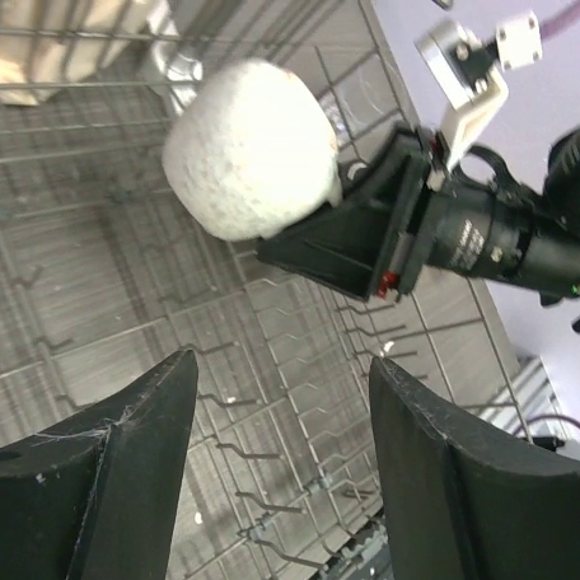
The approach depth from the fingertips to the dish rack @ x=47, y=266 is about 19.9 centimeters.
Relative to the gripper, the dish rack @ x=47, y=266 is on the left.
